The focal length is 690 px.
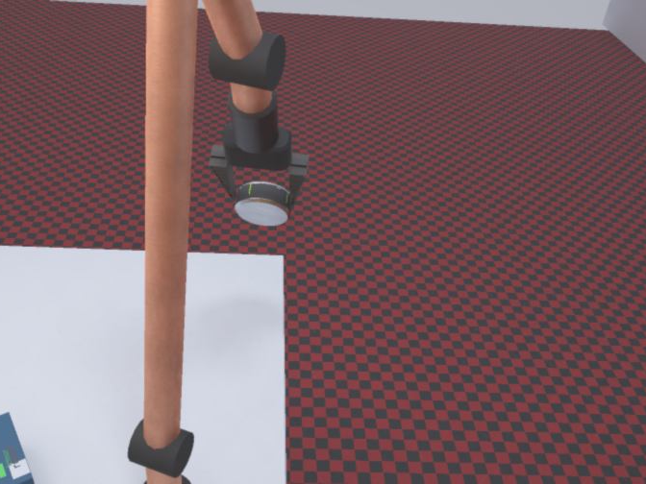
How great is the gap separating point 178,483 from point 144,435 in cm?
10.4

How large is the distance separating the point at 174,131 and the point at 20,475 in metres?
0.552

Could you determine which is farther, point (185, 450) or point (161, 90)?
point (185, 450)

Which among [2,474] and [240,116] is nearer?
[240,116]

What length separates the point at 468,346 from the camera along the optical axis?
7.936 feet

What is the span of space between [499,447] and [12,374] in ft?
4.822

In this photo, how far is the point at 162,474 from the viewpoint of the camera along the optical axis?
0.887 metres

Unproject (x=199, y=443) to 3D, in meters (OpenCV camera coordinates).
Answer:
(-0.192, 0.313, 1.066)

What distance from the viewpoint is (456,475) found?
1996 mm

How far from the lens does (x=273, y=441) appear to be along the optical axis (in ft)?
3.549

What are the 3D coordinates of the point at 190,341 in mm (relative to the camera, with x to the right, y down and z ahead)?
(-238, 179, 1235)

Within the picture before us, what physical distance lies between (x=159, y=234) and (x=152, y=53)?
0.612 feet

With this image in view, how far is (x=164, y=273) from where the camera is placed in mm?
733

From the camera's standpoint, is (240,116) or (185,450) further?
(185,450)

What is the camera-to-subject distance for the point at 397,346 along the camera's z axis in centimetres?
238.8

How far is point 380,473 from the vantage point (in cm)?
197.6

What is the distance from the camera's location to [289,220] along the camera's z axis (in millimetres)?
2923
